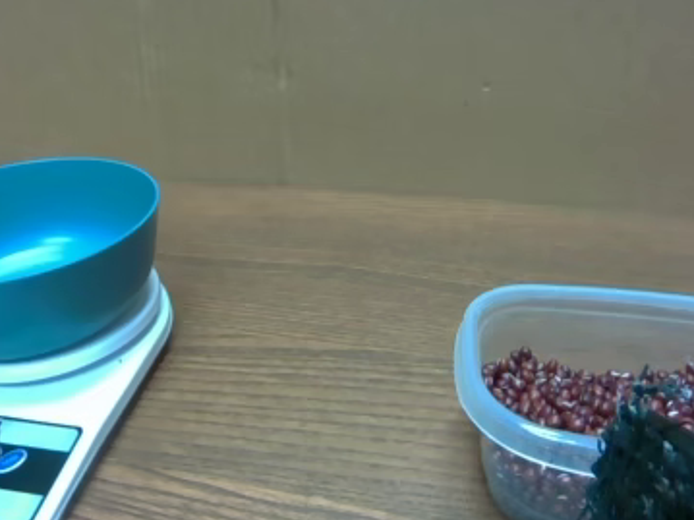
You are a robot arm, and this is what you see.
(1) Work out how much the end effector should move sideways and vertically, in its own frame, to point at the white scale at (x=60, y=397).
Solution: left: 13.3 cm / down: 16.6 cm
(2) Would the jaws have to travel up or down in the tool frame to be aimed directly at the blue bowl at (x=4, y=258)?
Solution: down
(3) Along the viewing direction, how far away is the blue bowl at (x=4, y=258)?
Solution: 43.5 cm
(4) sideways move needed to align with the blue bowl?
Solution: left: 20.9 cm
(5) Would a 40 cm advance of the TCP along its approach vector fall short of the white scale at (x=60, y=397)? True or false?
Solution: false
